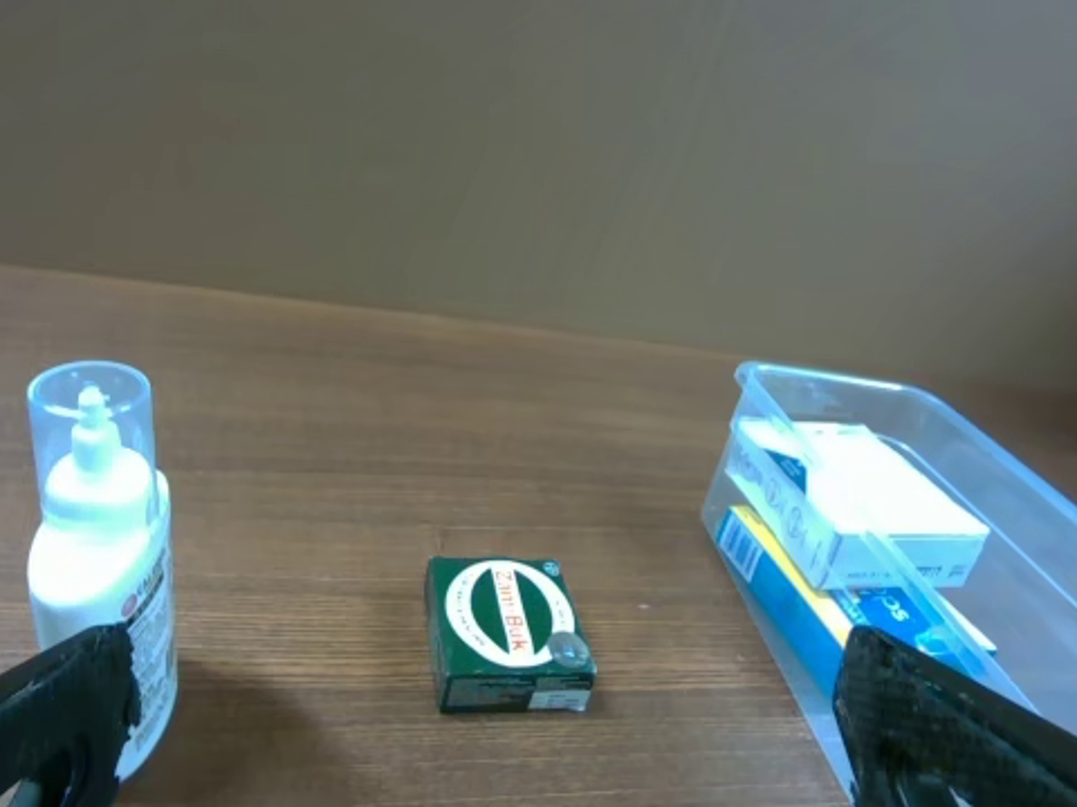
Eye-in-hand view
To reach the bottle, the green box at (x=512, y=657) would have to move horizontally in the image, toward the left.
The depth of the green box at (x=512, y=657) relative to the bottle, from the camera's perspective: farther.
